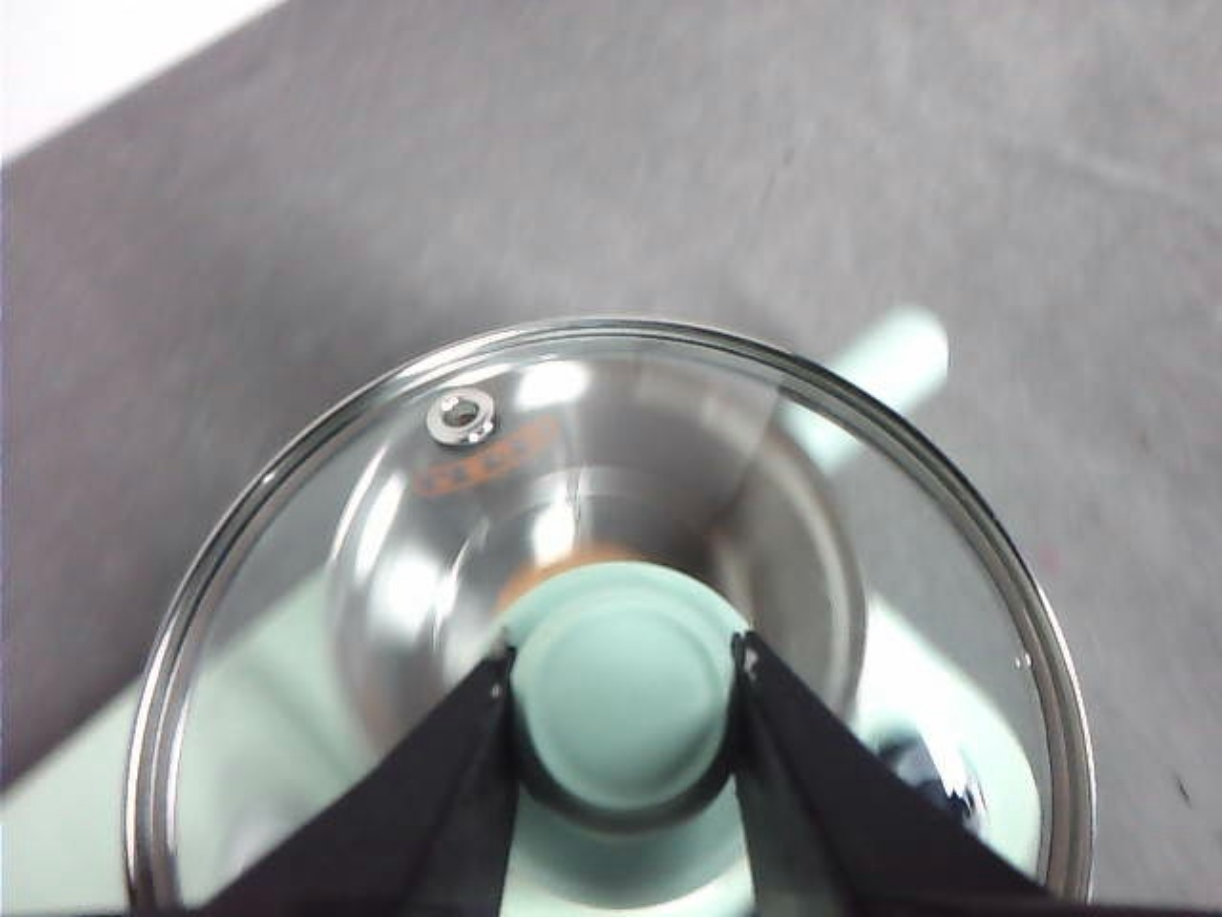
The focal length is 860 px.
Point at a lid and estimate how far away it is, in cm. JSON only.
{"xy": [596, 495], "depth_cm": 19.1}
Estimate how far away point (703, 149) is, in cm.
50.6
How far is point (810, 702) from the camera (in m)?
0.099
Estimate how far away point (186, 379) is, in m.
0.423
